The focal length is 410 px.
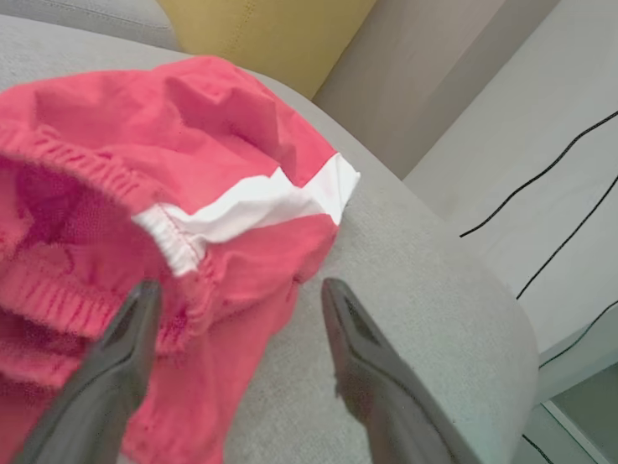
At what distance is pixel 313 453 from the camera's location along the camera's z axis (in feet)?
0.56

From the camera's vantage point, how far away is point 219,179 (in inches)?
5.84

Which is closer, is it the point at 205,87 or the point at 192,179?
the point at 192,179

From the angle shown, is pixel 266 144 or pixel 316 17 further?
pixel 316 17

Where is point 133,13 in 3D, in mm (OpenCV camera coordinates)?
(-253, -319, 576)

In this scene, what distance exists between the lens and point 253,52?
70.5 centimetres

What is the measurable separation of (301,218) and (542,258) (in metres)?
0.94

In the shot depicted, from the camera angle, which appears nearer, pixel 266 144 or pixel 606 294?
pixel 266 144

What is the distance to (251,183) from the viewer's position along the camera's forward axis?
153 millimetres

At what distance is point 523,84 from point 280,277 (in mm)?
985

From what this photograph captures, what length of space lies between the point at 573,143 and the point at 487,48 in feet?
0.89

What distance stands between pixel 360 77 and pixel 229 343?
80.5 cm

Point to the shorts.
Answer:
(70, 216)

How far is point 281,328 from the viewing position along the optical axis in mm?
187

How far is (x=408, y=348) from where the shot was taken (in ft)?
0.87

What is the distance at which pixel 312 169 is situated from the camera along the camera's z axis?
27.6cm

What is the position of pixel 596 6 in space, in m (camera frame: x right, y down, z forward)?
(0.548, -0.433, 0.887)

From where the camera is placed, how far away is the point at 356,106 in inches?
34.32
